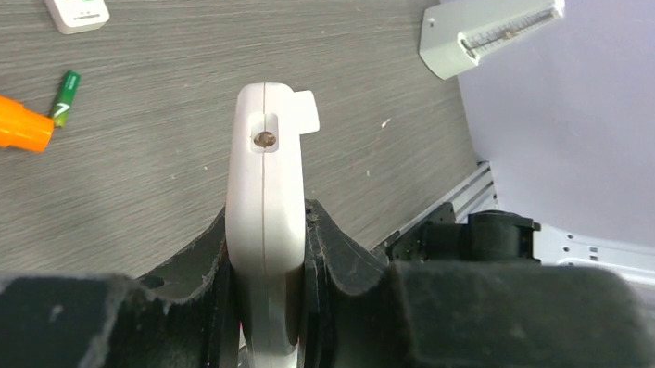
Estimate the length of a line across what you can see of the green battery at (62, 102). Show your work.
Real size ≈ 4.2 cm
Edge pixels: (55, 125), (74, 72)
Size in the image = √((74 - 55)² + (125 - 72)²) = 56 px
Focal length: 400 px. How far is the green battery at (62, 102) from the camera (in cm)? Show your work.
Distance = focal length × real size / size in the image = 400 × 4.2 / 56 = 30.0 cm
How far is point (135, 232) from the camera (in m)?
0.32
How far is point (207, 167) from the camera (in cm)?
37.5
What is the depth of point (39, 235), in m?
0.28
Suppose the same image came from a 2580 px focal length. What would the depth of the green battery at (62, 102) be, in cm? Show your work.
Distance = focal length × real size / size in the image = 2580 × 4.2 / 56 = 193.5 cm
